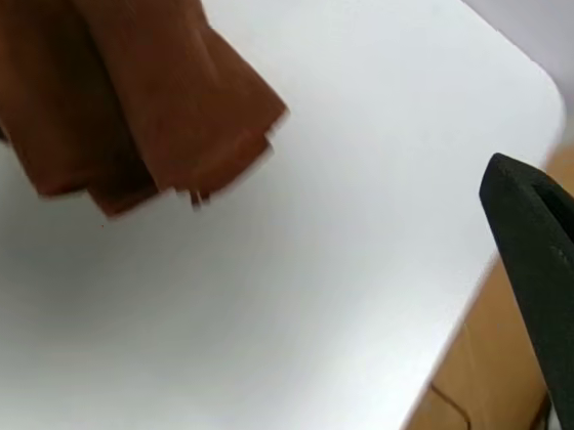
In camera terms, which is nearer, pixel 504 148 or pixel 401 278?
pixel 401 278

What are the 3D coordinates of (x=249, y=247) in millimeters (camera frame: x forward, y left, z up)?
(349, 21, -17)

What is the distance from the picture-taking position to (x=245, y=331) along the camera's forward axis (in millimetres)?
339

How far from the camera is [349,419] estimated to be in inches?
13.98

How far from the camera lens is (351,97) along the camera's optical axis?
1.298 feet

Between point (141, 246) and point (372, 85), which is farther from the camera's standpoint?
point (372, 85)

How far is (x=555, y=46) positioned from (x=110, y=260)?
0.304 m

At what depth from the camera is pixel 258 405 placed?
0.334m

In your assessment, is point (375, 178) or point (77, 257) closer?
point (77, 257)

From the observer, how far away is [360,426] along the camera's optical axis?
35.7cm

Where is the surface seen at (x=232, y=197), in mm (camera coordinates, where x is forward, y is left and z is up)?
(350, 30, 9)

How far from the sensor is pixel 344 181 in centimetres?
38.2

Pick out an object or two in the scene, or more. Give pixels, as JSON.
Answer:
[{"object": "towel", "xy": [87, 27]}]

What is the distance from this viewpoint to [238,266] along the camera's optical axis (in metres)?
0.344

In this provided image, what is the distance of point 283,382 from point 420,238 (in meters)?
0.118

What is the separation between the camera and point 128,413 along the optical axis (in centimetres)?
30.4

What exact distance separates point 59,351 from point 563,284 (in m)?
0.243

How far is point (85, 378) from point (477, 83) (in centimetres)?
29.5
